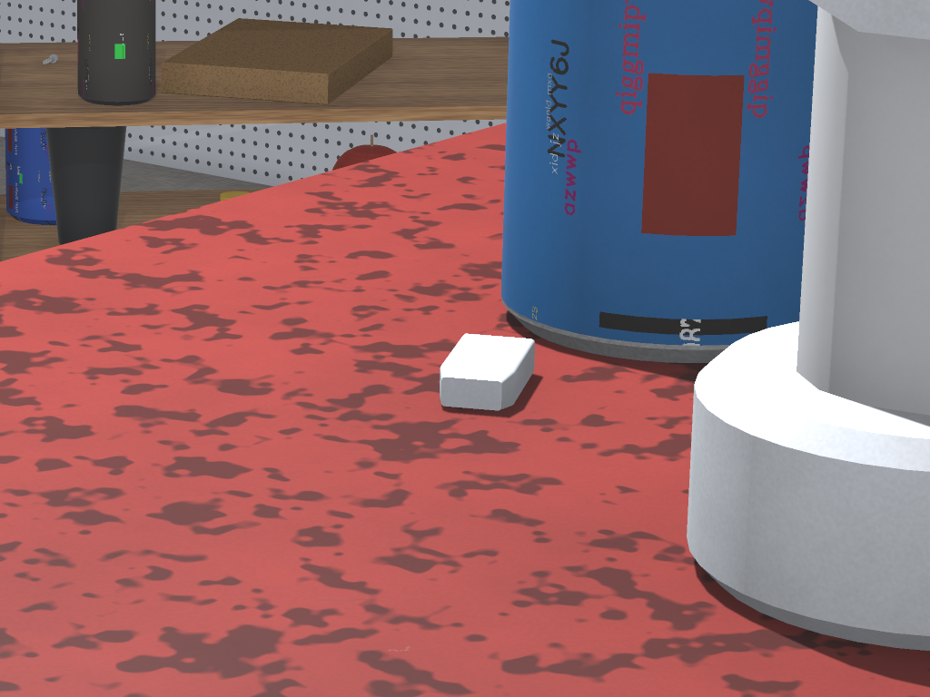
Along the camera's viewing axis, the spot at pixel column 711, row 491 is 0.50 meters out.
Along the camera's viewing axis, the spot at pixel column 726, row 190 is 0.62 meters out.
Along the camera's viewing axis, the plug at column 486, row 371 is 0.60 meters out.
